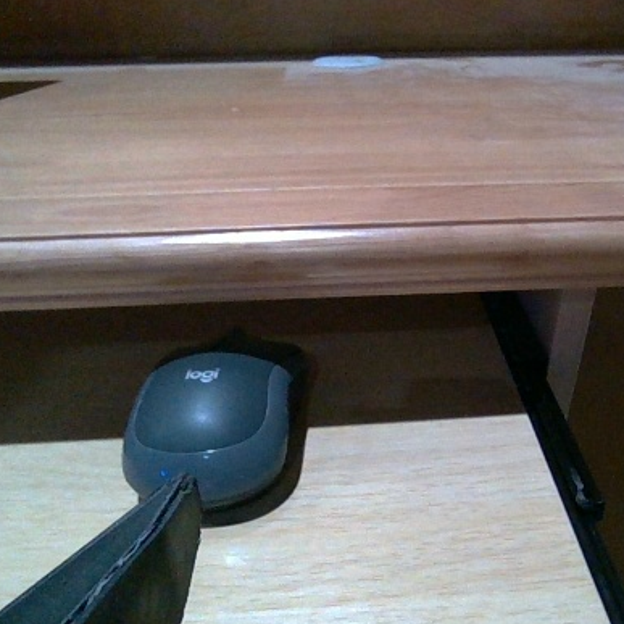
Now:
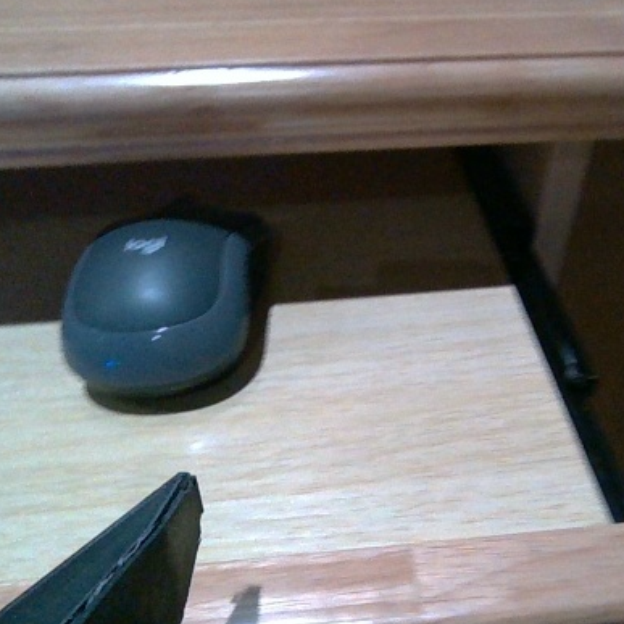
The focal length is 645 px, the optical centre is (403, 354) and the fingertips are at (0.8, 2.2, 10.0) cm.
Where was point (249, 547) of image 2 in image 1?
out of view
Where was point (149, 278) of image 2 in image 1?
[203, 404]
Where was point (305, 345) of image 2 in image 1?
[337, 466]
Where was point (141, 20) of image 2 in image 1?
[210, 185]
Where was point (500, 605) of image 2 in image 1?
out of view
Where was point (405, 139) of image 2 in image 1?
[431, 286]
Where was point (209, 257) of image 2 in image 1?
[256, 387]
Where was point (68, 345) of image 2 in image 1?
[127, 462]
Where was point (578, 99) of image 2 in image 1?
[581, 255]
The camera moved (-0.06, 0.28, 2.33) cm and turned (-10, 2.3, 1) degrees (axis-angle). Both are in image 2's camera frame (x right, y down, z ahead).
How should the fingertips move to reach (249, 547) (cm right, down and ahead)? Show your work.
In image 1: out of view, so can't triangulate
Depth ≈ 15.6 cm
Right of the camera = (x − centre x) × depth ÷ focal length = (249 − 403) × 15.6 ÷ 645 = -3.7 cm
Down from the camera = (y − centre y) × depth ÷ focal length = (547 − 354) × 15.6 ÷ 645 = 4.7 cm
From the fingertips = (right, down, depth) − fingertips = (-3.7, 4.7, 15.6) − (0.8, 2.2, 10.0) = (-4.5, 2.5, 5.6) cm
Between the fingers? no
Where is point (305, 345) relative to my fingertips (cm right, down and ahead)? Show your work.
In image 1: (337, 466)
Lens distortion: small
Without the rotation = (337, 466) rotated by (10, -2.3, -1) degrees = (313, 354)
Disparity in y = 354 − 345 = 9 px, too small to triangulate
Depth ≈ 21.3 cm
Right of the camera = (x − centre x) × depth ÷ focal length = (305 − 403) × 21.3 ÷ 645 = -3.2 cm
Down from the camera = (y − centre y) × depth ÷ focal length = (345 − 354) × 21.3 ÷ 645 = -0.3 cm
From the fingertips = (right, down, depth) − fingertips = (-3.2, -0.3, 21.3) − (0.8, 2.2, 10.0) = (-4.0, -2.5, 11.3) cm
Between the fingers? no
